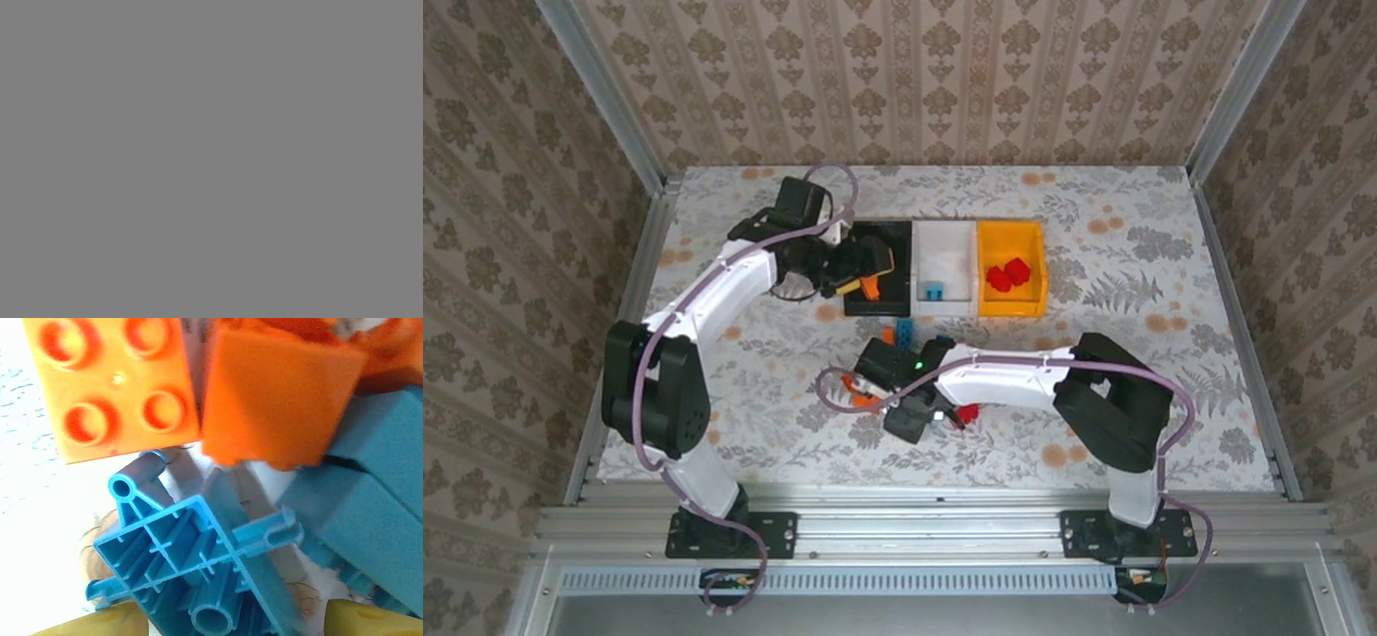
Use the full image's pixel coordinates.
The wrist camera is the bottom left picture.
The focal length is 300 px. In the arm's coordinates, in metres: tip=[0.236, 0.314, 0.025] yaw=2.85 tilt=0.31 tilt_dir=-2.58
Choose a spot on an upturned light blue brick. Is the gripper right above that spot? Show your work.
Upturned light blue brick: pixel (208, 578)
Spot straight below the gripper: (236, 615)
Gap right in the image ≈ -0.010 m
Gap up in the image ≈ 0.019 m
Image right, in the arm's axes = (cos(yaw), sin(yaw)) = (cos(2.85), sin(2.85)) = (-0.958, 0.287)
Image up, in the arm's axes = (-sin(yaw), cos(yaw)) = (-0.287, -0.958)
Move = gap right × image right + gap up × image up = -0.010 × (-0.958, 0.287) + 0.019 × (-0.287, -0.958) = (0.004, -0.021) m
Goal = tip + move = (0.236, 0.314) + (0.004, -0.021) = (0.240, 0.293) m
Length of the move = √(0.004² + (-0.021)²) = 0.021 m
Lined up (within 0.02 m)? 0.021 ≥ 0.02, so no
